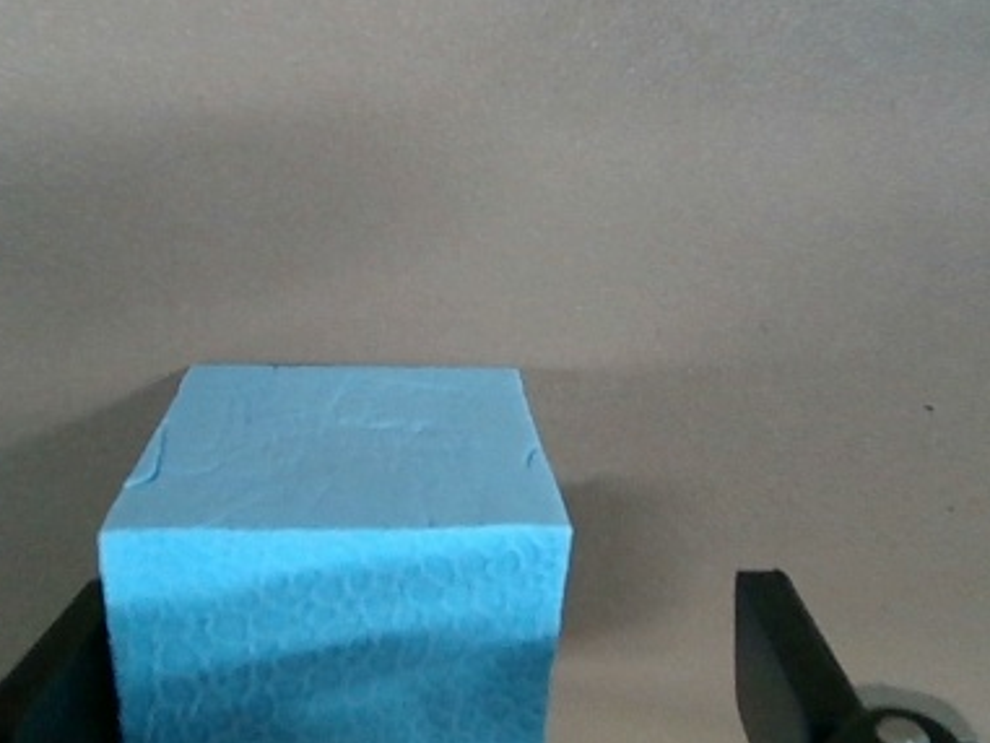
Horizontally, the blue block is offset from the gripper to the left.
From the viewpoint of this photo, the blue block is 123 millimeters away.
